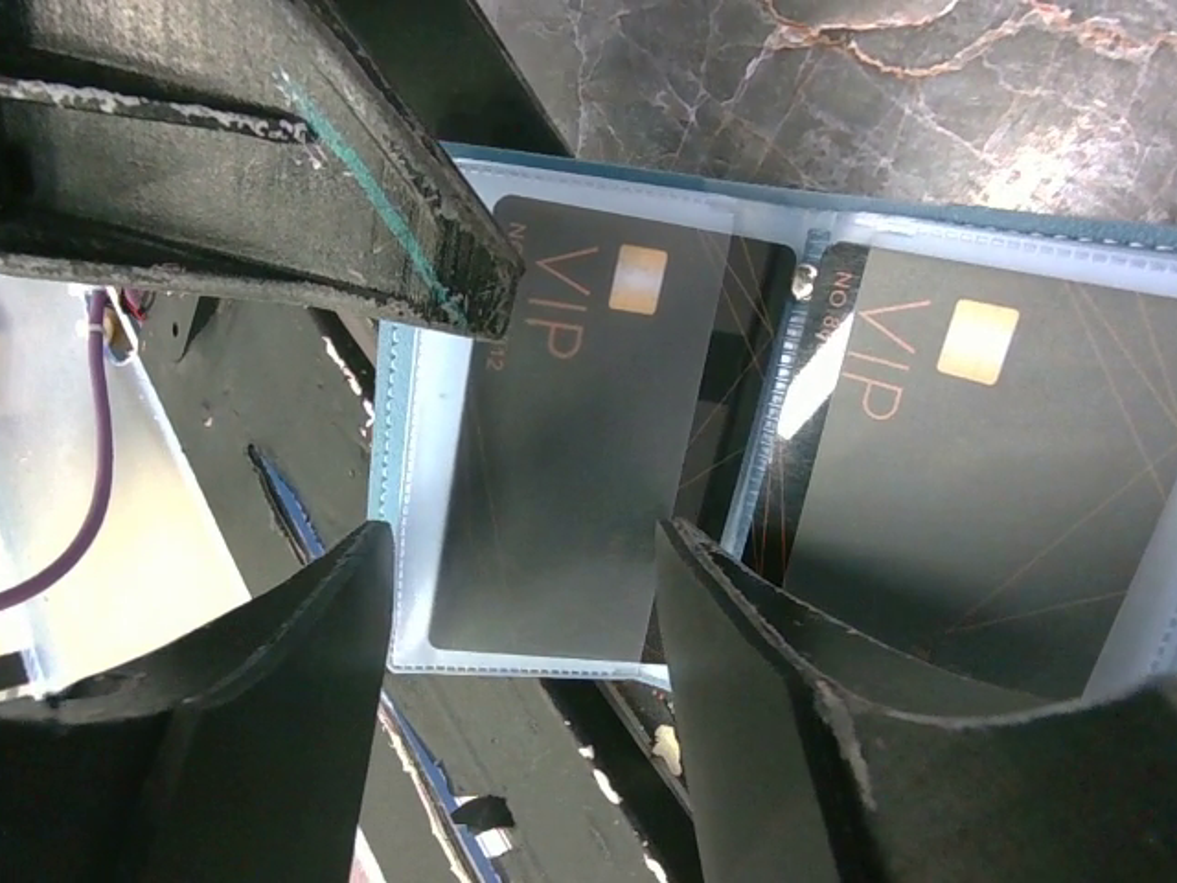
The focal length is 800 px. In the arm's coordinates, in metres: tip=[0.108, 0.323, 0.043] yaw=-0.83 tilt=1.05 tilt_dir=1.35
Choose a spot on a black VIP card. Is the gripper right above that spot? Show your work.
Black VIP card: pixel (971, 482)
Going straight down, the gripper lands at: (525, 535)
Error right in the picture ~ 0.071 m
Error up in the picture ~ 0.015 m
Picture right, in the arm's axes = (cos(yaw), sin(yaw)) = (cos(-0.83), sin(-0.83)) = (0.675, -0.738)
Picture up, in the arm's axes = (-sin(yaw), cos(yaw)) = (0.738, 0.675)
Move = error right * picture right + error up * picture up = 0.071 * (0.675, -0.738) + 0.015 * (0.738, 0.675) = (0.059, -0.042) m
Goal = tip + move = (0.108, 0.323) + (0.059, -0.042) = (0.167, 0.281) m
Length of the move = sqrt(0.059**2 + (-0.042)**2) = 0.072 m
Lined up (within 0.02 m)? 0.072 >= 0.02, so no
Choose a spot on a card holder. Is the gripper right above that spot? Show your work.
Card holder: pixel (559, 624)
Going straight down, the gripper lands at: (525, 535)
Error right in the picture ~ 0.008 m
Error up in the picture ~ -0.015 m
Picture right, in the arm's axes = (cos(yaw), sin(yaw)) = (cos(-0.83), sin(-0.83)) = (0.675, -0.738)
Picture up, in the arm's axes = (-sin(yaw), cos(yaw)) = (0.738, 0.675)
Move = error right * picture right + error up * picture up = 0.008 * (0.675, -0.738) + (-0.015) * (0.738, 0.675) = (-0.006, -0.016) m
Goal = tip + move = (0.108, 0.323) + (-0.006, -0.016) = (0.102, 0.307) m
Length of the move = sqrt((-0.006)**2 + (-0.016)**2) = 0.017 m
Lined up (within 0.02 m)? 0.017 < 0.02, so yes
